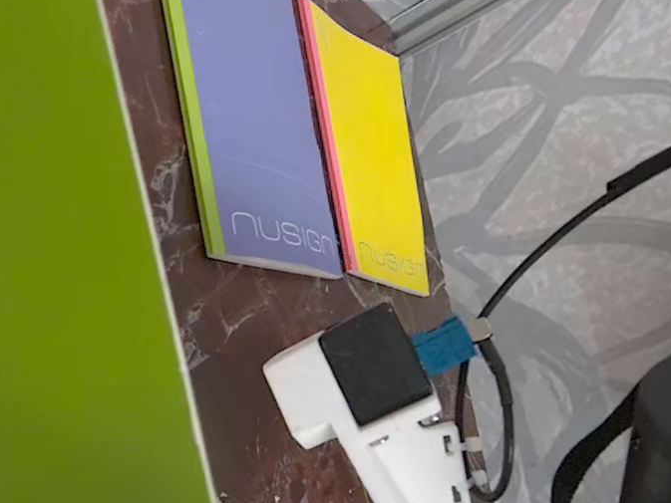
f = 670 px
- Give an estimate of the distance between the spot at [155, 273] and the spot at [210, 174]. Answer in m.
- 0.307 m
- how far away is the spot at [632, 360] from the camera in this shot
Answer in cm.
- 70.6 cm
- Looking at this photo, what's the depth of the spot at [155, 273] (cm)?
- 7.4 cm
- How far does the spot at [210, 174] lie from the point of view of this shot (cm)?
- 37.4 cm
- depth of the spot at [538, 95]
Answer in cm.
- 77.6 cm
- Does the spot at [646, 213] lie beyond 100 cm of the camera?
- no
